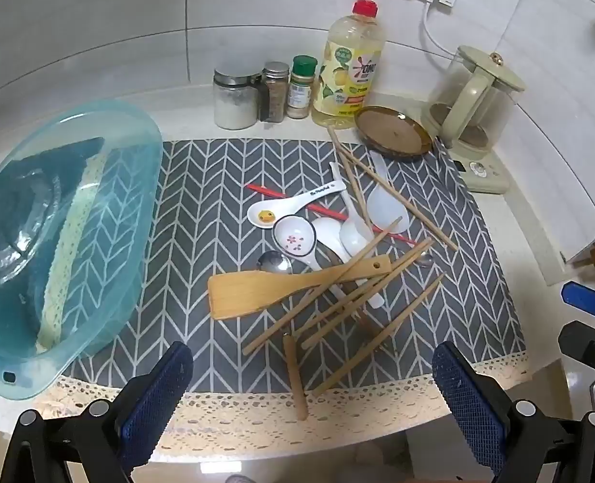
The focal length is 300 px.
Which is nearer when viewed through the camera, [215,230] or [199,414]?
[199,414]

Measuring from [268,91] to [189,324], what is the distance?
33.8 centimetres

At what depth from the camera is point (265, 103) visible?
0.414m

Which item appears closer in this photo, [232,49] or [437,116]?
[232,49]

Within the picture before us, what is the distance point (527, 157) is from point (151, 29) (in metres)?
0.697

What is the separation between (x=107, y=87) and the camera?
41.5cm

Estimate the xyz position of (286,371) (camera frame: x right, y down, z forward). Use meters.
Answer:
(-0.011, 0.127, 0.270)

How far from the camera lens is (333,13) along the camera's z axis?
0.381 metres

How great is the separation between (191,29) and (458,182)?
1.641 ft

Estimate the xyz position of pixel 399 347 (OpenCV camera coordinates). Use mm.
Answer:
(112, 115, 295)

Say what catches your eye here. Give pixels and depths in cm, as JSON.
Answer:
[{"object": "wooden spatula", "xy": [265, 293], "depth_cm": 30.4}, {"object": "metal spoon", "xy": [274, 262], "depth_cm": 32.8}, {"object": "grey chevron mat", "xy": [197, 204], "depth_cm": 36.6}, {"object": "white rice paddle", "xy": [387, 211], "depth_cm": 39.1}, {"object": "dish-soap bottle", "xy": [351, 65], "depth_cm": 38.3}, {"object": "kettle", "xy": [476, 93], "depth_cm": 33.2}]

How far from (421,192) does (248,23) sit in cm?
39.7

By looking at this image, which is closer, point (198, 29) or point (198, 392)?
point (198, 392)

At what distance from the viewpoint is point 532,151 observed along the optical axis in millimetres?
399

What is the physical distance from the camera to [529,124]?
39.3 cm

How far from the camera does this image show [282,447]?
0.742 ft

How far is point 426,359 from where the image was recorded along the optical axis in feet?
0.945

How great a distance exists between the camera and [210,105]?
486mm
